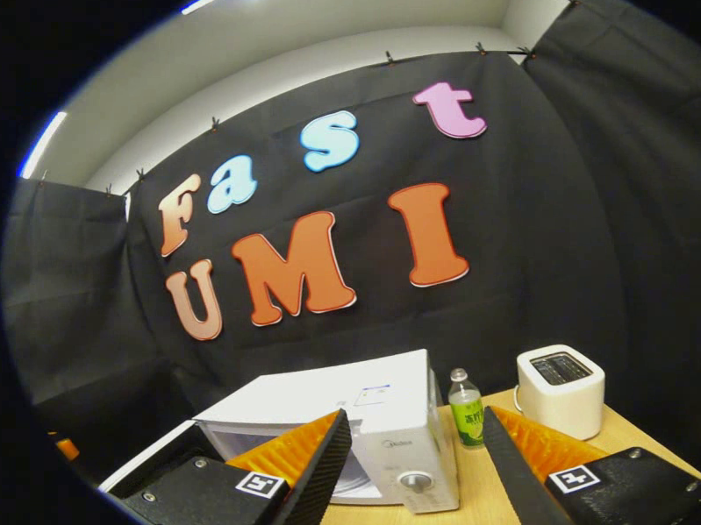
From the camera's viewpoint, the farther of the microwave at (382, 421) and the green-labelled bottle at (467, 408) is the green-labelled bottle.
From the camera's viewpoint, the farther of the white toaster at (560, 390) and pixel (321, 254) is pixel (321, 254).
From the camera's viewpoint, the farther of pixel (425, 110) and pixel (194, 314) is pixel (194, 314).
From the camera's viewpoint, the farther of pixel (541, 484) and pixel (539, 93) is pixel (539, 93).
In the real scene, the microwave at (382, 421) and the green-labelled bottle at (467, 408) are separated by 22.2 cm, point to point.
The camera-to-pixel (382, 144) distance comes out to 75.4 cm.
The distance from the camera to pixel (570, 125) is 60.2 cm.
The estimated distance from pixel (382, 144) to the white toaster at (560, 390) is 80.8 cm.
